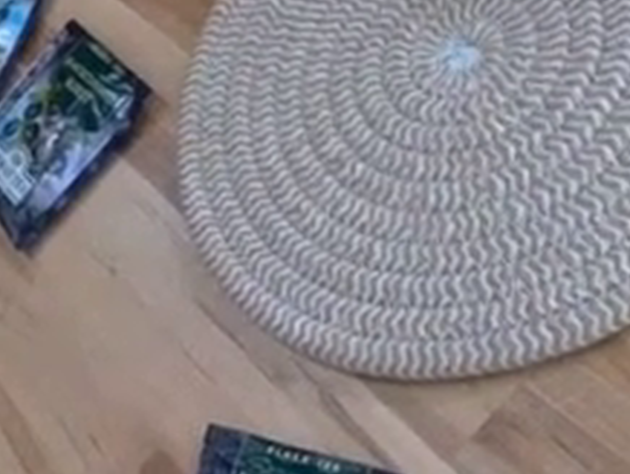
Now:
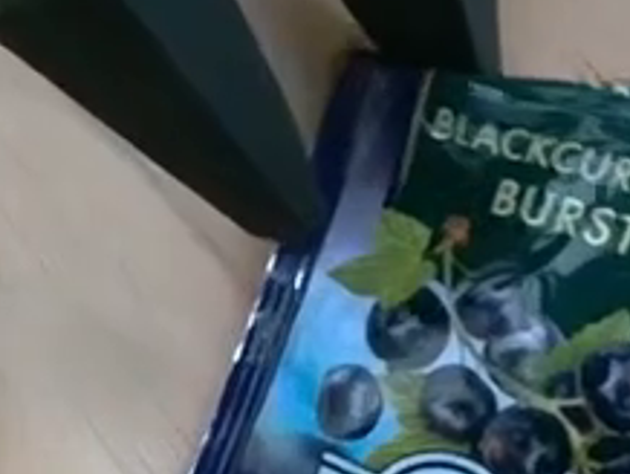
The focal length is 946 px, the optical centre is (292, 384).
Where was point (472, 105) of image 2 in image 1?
moved
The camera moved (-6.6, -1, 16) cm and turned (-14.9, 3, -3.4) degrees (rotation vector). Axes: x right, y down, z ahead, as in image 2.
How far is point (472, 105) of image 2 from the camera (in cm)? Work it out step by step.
Match in image 1: it moved, so can't triangulate
Depth by eye ≈ 11.3 cm
